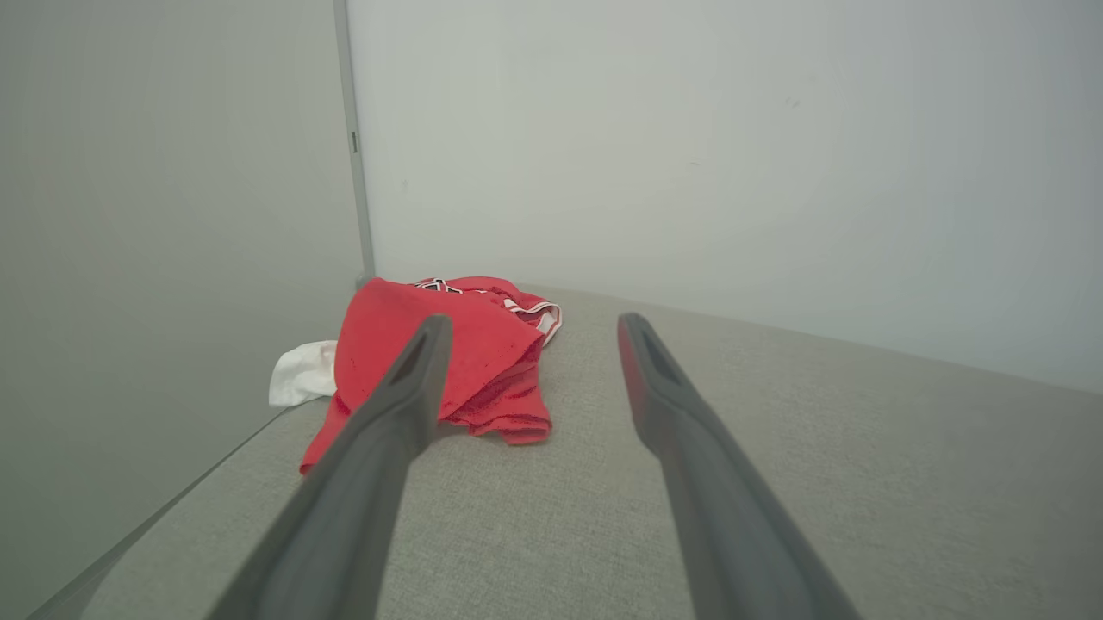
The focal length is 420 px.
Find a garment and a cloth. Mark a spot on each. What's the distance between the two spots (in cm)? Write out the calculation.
Garment: pixel (507, 321), depth ≈ 33.0 cm
Cloth: pixel (304, 381), depth ≈ 35.3 cm
Offset across the image ≈ 18.1 cm
Depth offset = 35.3 - 33.0 = 2.3 cm
Straight-line distance = √(offset across the image² + depth offset²) = √(18.1² + 2.3²) = 18.2 cm
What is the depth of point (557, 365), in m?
0.389
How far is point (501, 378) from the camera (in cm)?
30.9
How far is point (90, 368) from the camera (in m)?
0.449
